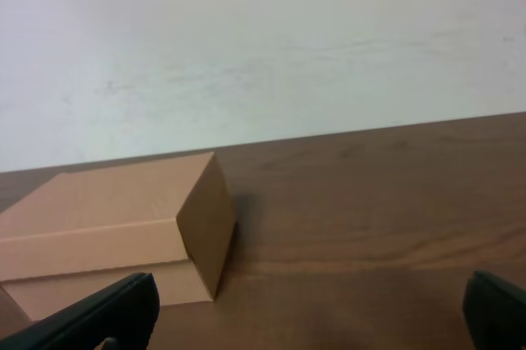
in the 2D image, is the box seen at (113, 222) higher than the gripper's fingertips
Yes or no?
yes

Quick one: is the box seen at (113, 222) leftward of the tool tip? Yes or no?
yes

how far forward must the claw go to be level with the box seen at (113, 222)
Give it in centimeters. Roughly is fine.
approximately 15 centimeters

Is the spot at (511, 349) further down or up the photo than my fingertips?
down

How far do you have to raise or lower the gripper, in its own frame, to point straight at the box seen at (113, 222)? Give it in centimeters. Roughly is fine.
down by 7 centimeters

